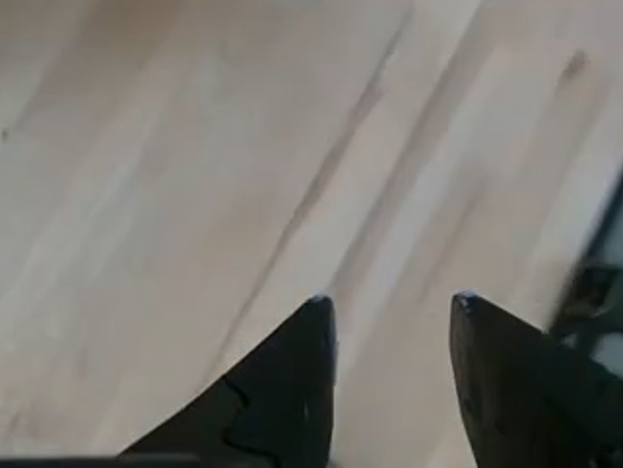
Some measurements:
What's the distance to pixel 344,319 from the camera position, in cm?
The depth is 46.9 cm.

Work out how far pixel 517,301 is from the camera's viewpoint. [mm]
Its depth is about 513 mm.

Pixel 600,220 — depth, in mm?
Roughly 536 mm from the viewpoint.

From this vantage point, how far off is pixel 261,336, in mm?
Looks like 451 mm.

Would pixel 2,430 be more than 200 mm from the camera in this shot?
yes

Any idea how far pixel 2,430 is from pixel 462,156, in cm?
Somewhere around 37.5 cm.

